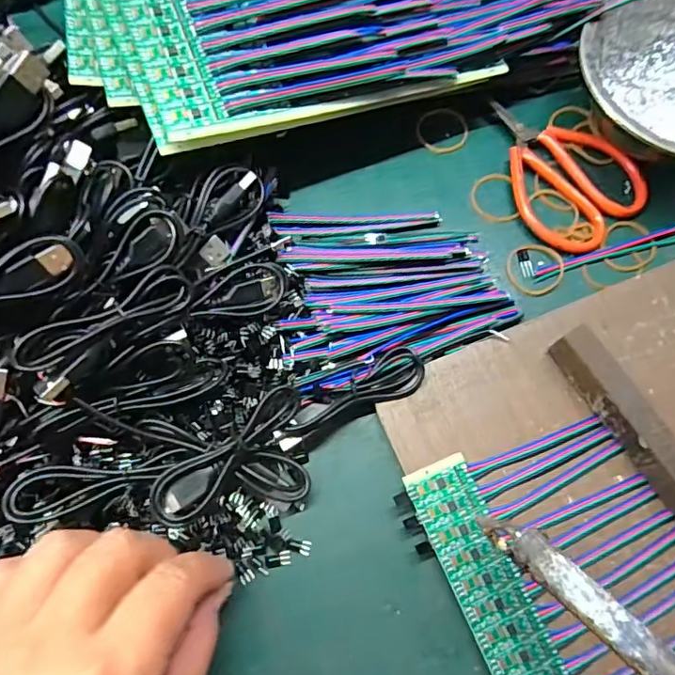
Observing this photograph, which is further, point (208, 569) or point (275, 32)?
point (275, 32)

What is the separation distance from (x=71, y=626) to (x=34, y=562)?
3.3 cm

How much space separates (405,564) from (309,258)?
0.166 m

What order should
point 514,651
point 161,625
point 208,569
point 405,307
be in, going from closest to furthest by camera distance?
point 161,625 → point 208,569 → point 514,651 → point 405,307

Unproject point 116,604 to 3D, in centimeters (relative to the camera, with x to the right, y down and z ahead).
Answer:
(-7.5, 9.2, 18.0)

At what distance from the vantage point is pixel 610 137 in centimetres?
33.8

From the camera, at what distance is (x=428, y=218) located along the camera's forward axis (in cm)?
31.8

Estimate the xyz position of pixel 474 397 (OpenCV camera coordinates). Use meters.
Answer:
(0.072, 0.032, 0.275)

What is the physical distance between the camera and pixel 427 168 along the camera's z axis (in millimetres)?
335

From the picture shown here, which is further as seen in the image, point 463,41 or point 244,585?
point 463,41

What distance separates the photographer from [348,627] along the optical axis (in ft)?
0.789

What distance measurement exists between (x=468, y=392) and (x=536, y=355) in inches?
1.70

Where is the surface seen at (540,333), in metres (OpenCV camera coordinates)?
(0.110, -0.001, 0.287)

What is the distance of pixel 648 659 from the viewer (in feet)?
0.565

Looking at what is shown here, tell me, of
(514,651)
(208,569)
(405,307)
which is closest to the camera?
(208,569)

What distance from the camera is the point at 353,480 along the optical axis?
0.265 meters

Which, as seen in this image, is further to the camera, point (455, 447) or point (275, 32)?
point (275, 32)

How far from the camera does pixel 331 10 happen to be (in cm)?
30.3

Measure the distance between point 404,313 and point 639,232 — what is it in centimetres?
15.9

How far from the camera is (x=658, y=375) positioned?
28.1 cm

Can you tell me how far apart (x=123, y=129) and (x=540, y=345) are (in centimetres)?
25.4

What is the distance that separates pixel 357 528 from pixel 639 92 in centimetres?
32.6

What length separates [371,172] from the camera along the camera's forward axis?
0.332 m
